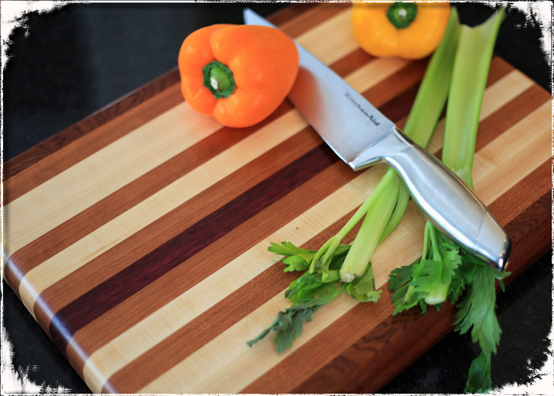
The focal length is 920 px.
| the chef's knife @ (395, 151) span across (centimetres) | 4.4 |
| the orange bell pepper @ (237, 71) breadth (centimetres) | 8.9 |
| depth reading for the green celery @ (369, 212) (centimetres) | 66.9 |
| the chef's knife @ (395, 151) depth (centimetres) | 67.7 |
